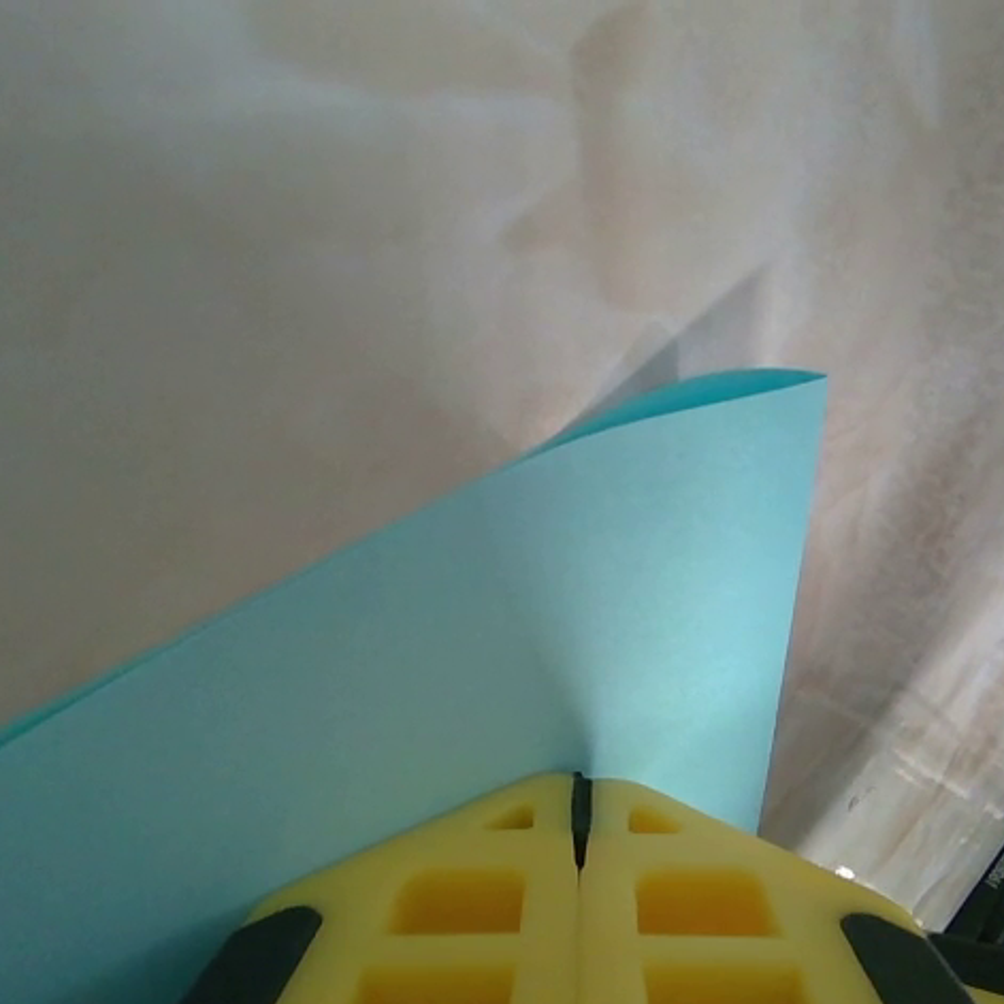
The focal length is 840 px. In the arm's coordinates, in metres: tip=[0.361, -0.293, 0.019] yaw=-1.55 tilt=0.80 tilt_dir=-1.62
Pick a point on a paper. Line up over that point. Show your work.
Paper: pixel (580, 612)
Where the gripper would land: (561, 809)
Offset right in the picture: about 0.002 m
Offset up in the picture: about 0.027 m
Picture right, in the arm's axes = (cos(yaw), sin(yaw)) = (cos(-1.55), sin(-1.55)) = (0.021, -1.000)
Picture up, in the arm's axes = (-sin(yaw), cos(yaw)) = (1.000, 0.021)
Move = offset right * picture right + offset up * picture up = 0.002 * (0.021, -1.000) + 0.027 * (1.000, 0.021) = (0.027, -0.001) m
New position = tip + move = (0.361, -0.293) + (0.027, -0.001) = (0.388, -0.294) m
Length of the move = sqrt(0.027^2 + (-0.001)^2) = 0.027 m
Already lined up (within 0.02 m)? 0.027 >= 0.02, so no
